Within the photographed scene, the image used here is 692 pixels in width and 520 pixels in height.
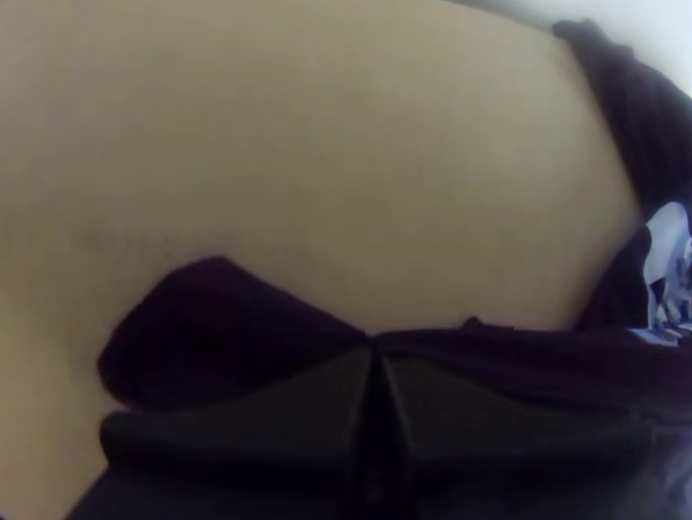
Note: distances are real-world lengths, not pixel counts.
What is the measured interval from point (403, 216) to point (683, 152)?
0.828ft

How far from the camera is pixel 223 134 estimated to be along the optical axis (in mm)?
137

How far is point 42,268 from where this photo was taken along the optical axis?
0.353 feet

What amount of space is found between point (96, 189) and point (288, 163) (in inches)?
2.80

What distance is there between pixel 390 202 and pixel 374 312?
0.04m

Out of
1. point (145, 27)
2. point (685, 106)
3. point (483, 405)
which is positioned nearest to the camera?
point (483, 405)

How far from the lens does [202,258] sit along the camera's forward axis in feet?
0.41

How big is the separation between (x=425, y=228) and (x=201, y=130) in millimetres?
93

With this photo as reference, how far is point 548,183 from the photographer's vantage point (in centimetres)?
18.3

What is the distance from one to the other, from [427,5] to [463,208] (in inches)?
4.92

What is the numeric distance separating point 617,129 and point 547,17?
22.5cm

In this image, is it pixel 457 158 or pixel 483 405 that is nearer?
pixel 483 405

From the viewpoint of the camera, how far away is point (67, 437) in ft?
0.32

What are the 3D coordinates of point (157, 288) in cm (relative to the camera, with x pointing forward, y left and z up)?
(11.7, 6.0, -0.9)

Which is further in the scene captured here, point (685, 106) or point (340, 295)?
point (685, 106)

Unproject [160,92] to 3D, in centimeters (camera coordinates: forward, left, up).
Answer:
(13.3, 7.3, 6.4)

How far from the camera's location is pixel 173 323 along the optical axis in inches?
4.46

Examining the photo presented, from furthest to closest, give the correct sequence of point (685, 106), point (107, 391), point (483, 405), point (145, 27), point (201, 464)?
point (685, 106) → point (145, 27) → point (107, 391) → point (483, 405) → point (201, 464)

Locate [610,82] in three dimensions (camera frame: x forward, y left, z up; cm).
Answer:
(23.2, -19.7, 13.4)

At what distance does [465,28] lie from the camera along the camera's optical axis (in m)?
0.19

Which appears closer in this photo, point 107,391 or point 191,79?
point 107,391

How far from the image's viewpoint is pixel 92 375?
4.17 inches

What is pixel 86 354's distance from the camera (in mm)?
107
